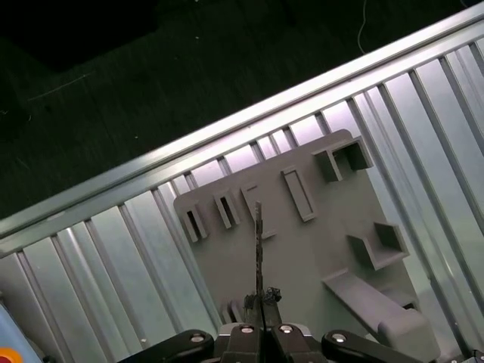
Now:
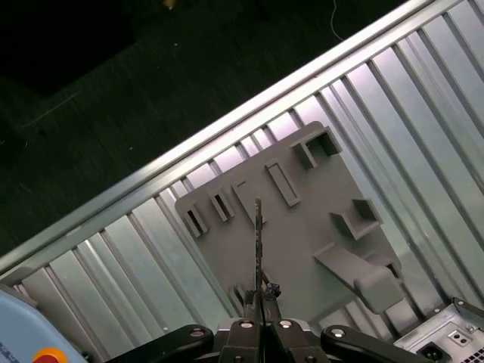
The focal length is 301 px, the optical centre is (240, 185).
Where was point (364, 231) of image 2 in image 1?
[387, 261]
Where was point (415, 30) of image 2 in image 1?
[467, 44]
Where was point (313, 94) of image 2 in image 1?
[345, 99]
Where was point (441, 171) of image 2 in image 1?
[476, 204]
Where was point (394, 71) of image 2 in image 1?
[437, 86]
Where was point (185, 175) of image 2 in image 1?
[190, 170]
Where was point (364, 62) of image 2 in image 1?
[406, 71]
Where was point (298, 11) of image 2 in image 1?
[326, 21]
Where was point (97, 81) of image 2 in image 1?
[111, 64]
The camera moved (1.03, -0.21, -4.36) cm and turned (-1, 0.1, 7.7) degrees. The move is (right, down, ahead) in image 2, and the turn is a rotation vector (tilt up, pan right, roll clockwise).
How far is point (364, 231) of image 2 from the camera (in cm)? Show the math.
Same point in image 1: (387, 261)
Lens distortion: small
Corrected for the turn = (387, 261) rotated by (1, -0.1, -7.7) degrees = (394, 235)
Disparity in x = 394 - 364 = 30 px
Pixels from centre = 394 - 240 = 154 px
Depth = (focal length * move right - pixels from centre * move ahead) / disparity = (301 * 1.03 - 154 * (-4.36)) / 30 = (310.03 - (-671.44)) / 30 = 981.47 / 30 = 32.7 cm
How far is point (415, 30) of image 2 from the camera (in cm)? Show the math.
Same point in image 1: (467, 44)
Lens distortion: small
Corrected for the turn = (467, 44) rotated by (1, -0.1, -7.7) degrees = (447, 8)
Disparity in x = 447 - 415 = 32 px
Pixels from centre = 447 - 240 = 207 px
Depth = (focal length * move right - pixels from centre * move ahead) / disparity = (301 * 1.03 - 207 * (-4.36)) / 32 = (310.03 - (-902.52)) / 32 = 1212.55 / 32 = 37.9 cm
